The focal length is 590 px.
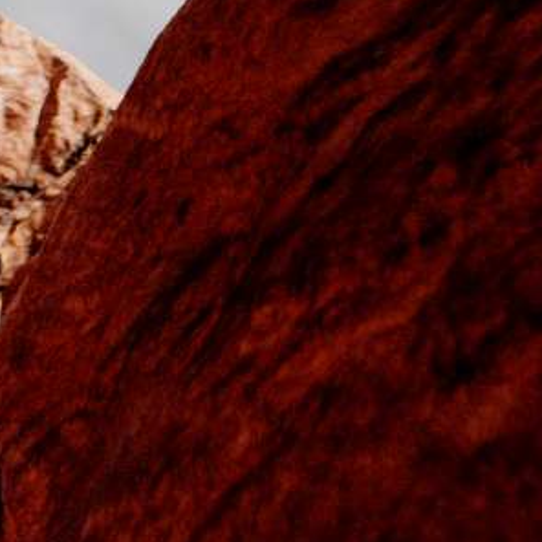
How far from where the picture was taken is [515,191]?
1960 millimetres

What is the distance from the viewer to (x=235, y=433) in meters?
2.50

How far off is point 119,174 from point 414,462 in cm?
254

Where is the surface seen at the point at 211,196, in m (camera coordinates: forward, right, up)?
(3.13, -0.31, 0.41)

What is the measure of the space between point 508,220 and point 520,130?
0.37 m

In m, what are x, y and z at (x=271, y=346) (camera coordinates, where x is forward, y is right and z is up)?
(2.52, 0.01, -0.30)

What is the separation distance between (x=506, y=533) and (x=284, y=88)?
208 centimetres

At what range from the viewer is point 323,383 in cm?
230

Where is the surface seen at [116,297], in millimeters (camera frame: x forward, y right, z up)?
(3614, -902, -129)

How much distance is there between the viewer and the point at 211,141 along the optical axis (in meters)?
3.11

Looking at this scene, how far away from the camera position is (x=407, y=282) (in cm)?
215

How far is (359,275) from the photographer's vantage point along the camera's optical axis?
7.57 feet

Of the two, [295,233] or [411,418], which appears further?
[295,233]

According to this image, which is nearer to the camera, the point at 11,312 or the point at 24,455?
the point at 24,455

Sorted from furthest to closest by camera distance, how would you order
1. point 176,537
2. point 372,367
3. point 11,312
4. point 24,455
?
1. point 11,312
2. point 24,455
3. point 176,537
4. point 372,367

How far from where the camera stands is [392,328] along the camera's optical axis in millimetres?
2145

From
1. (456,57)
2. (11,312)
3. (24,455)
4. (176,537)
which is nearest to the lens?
(456,57)

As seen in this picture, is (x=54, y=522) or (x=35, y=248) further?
(x=35, y=248)

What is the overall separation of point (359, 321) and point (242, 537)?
2.85 feet

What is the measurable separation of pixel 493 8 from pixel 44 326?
3.62m

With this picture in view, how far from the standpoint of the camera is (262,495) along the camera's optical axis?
7.59ft

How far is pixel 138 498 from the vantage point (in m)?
2.79

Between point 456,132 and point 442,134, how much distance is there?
0.06 m
